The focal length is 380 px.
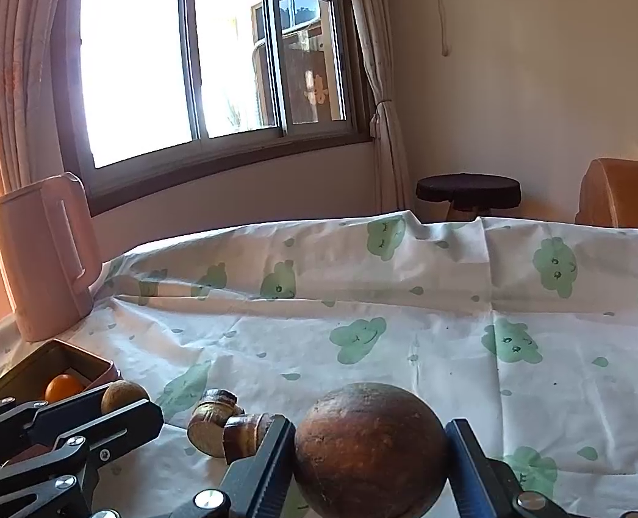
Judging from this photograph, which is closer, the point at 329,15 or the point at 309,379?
the point at 309,379

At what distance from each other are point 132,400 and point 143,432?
0.066 ft

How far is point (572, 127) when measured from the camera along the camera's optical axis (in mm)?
1791

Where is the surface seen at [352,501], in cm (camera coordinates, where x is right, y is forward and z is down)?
(0.7, 8.0, 6.1)

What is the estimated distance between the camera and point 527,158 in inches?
79.97

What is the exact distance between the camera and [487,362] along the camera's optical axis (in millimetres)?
238

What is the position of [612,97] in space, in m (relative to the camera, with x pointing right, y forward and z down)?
(1.645, 1.564, -1.077)

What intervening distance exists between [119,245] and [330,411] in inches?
52.33

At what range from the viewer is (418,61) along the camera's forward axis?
2.243m

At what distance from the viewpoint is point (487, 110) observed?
2.095m

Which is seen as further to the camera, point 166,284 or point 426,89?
point 426,89

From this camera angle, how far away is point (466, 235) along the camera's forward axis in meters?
0.358

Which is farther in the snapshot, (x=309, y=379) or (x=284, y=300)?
(x=284, y=300)

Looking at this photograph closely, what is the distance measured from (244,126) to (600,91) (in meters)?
2.007

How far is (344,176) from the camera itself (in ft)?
7.078

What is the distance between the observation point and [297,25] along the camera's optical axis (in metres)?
1.891

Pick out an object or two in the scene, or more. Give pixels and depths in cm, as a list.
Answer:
- brown fruit (370, 456): 8.4 cm

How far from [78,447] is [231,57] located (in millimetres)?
1871
